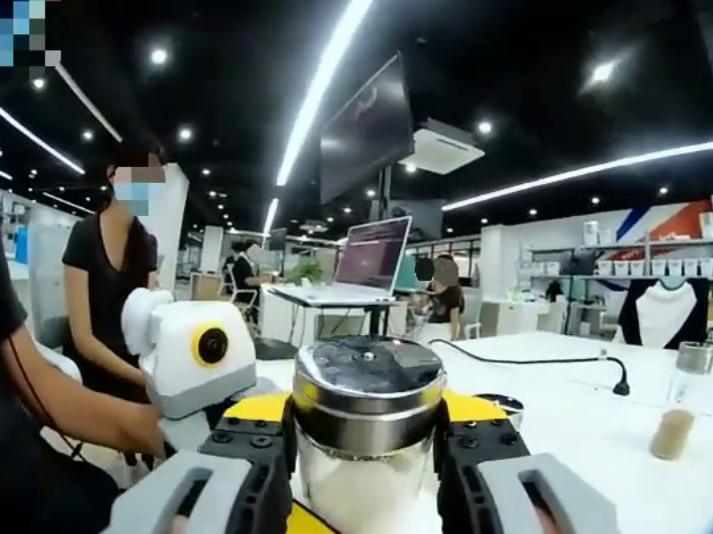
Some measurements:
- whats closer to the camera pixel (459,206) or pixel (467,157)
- pixel (467,157)
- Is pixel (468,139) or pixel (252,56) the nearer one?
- pixel (252,56)
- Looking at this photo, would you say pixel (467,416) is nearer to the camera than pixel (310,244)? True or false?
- true
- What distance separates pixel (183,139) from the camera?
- 342 cm
